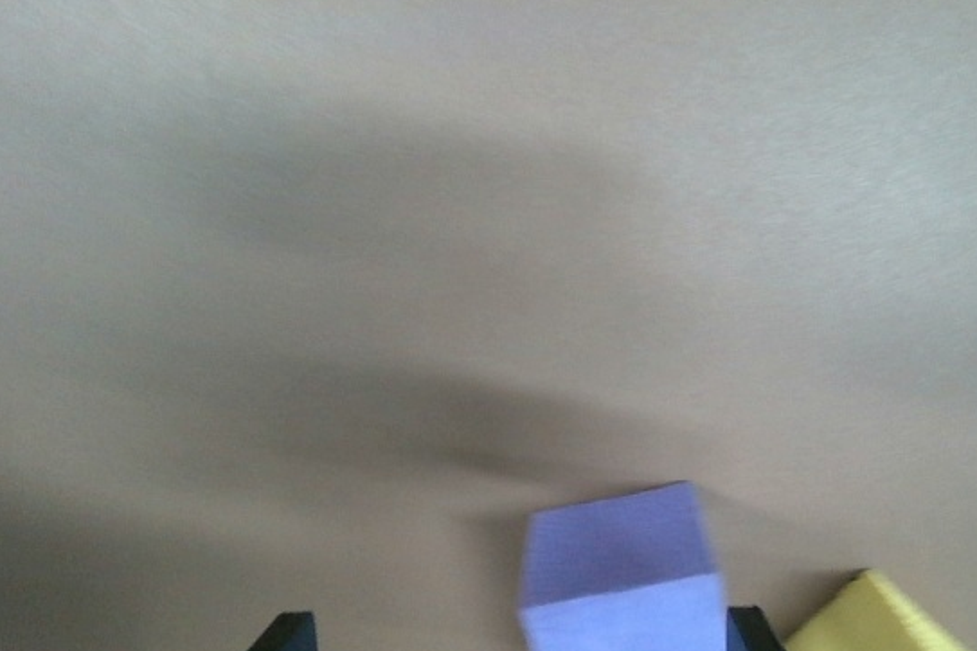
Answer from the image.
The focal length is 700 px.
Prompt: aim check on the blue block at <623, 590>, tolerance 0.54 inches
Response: No.

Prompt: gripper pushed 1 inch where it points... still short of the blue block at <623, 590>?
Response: Yes.

